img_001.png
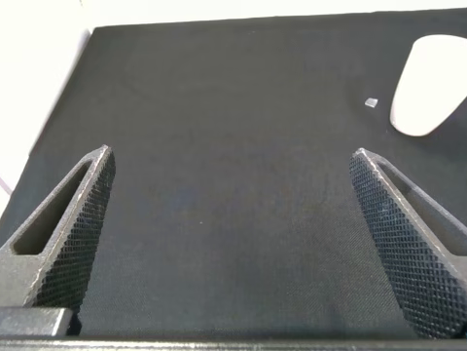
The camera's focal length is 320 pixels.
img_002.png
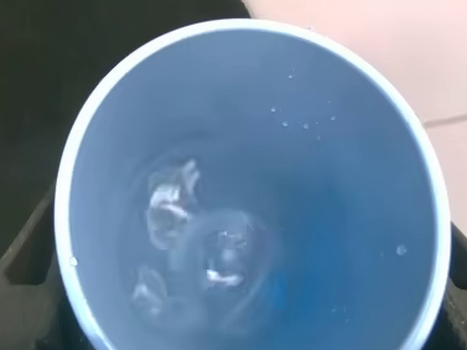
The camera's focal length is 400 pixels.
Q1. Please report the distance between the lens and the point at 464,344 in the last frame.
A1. 7.1cm

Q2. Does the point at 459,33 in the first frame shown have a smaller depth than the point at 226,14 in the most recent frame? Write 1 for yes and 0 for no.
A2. 0

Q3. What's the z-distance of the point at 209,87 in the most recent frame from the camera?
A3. 9.7cm

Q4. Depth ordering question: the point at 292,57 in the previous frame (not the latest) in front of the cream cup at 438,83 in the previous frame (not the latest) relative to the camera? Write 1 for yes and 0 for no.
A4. 0

